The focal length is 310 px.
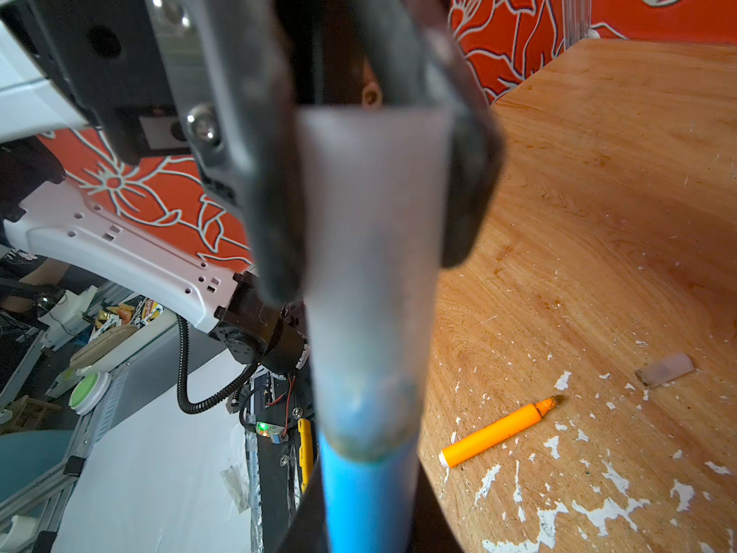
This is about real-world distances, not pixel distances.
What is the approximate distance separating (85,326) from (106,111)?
1.276 metres

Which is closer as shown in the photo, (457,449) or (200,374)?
(457,449)

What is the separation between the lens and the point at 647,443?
24.6 centimetres

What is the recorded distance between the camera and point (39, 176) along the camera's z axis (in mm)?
283

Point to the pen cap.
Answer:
(371, 267)

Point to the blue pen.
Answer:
(367,498)

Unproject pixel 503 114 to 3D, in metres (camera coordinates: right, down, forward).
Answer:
(0.261, -0.295, 0.595)

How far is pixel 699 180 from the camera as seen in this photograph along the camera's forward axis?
343mm

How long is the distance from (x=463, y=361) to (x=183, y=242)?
1.957 ft

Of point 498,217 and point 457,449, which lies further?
point 498,217

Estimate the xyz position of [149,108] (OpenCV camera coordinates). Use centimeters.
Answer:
(-6.0, -4.3, 8.4)

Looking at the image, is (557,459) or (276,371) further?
(276,371)

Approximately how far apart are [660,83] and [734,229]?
28.0cm

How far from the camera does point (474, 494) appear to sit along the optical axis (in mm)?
279

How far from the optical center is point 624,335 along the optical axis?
294 mm

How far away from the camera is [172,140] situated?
0.095 metres

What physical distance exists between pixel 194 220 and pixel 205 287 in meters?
0.359

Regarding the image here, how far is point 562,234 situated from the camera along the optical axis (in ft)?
1.267

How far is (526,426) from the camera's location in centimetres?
28.4
